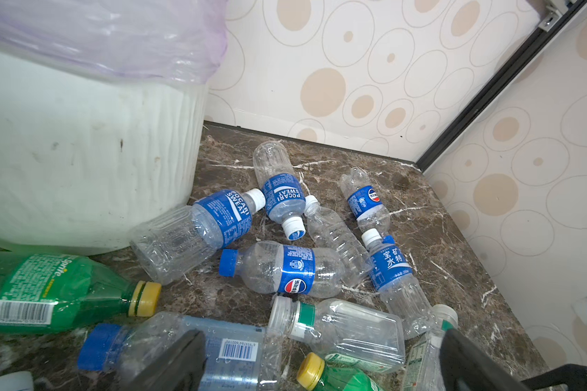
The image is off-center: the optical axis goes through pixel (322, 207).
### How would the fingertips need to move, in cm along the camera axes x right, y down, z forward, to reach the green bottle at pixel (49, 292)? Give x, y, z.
[-21.1, 0.9, 8.8]

